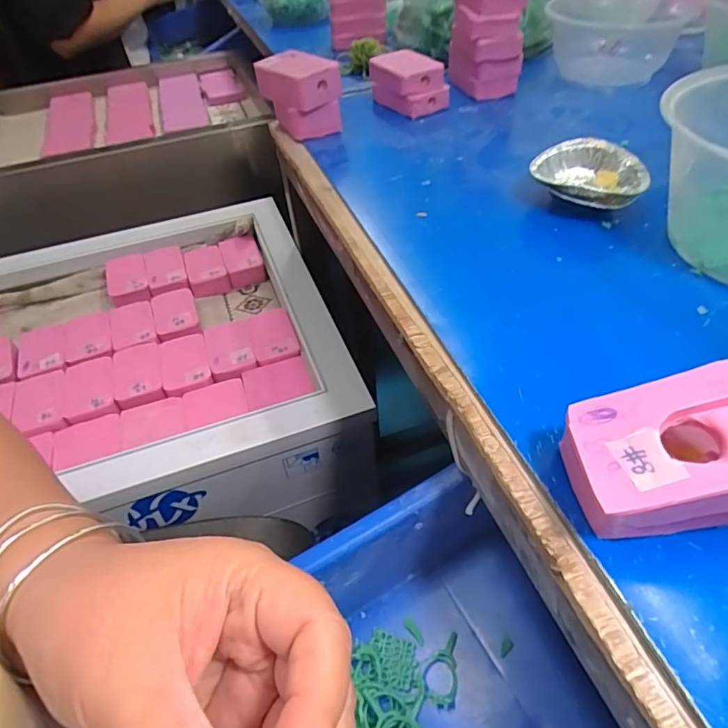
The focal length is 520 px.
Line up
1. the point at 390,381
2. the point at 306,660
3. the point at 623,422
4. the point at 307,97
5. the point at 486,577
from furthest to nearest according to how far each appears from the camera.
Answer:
1. the point at 390,381
2. the point at 307,97
3. the point at 486,577
4. the point at 623,422
5. the point at 306,660

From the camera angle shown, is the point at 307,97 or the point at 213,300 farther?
the point at 213,300

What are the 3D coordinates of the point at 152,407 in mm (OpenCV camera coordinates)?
(-201, 41, 493)

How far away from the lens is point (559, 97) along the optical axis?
50.8 centimetres

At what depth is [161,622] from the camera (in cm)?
14.6

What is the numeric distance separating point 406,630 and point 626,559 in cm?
16.4

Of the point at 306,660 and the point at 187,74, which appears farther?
the point at 187,74

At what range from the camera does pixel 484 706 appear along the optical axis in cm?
27.7

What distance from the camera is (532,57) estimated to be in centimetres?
58.3

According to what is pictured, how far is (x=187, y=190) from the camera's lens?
80.2 cm

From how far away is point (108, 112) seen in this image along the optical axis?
3.049 ft

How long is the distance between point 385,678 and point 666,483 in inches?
8.01

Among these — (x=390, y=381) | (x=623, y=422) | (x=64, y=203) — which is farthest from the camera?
(x=390, y=381)

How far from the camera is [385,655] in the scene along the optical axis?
0.300 meters

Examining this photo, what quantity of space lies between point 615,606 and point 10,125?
1.114 m

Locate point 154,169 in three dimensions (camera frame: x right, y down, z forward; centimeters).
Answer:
(-30.8, -28.6, 76.1)

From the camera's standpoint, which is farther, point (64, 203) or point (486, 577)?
point (64, 203)

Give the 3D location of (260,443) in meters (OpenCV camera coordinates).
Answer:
(-0.085, 0.066, 0.426)

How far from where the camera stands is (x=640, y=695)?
163 mm

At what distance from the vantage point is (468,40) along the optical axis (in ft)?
1.534

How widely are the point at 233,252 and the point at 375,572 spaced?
477 millimetres

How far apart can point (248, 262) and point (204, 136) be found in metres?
0.256

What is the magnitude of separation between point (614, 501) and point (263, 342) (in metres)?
0.409
